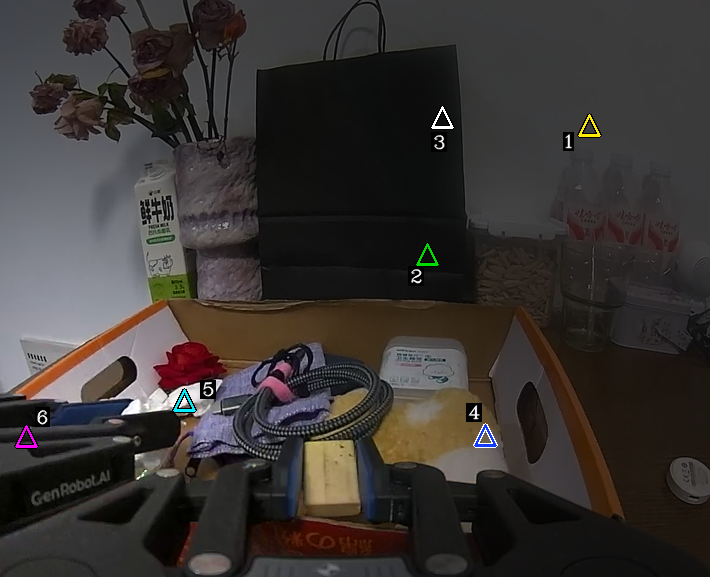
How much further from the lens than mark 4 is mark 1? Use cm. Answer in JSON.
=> {"value_cm": 27.0}
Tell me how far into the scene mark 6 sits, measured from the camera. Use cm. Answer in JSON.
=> {"value_cm": 9.0}
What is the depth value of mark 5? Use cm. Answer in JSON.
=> {"value_cm": 27.9}
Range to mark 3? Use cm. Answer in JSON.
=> {"value_cm": 39.9}
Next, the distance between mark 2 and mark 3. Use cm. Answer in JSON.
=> {"value_cm": 15.6}
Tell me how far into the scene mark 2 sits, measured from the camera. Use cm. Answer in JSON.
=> {"value_cm": 45.1}
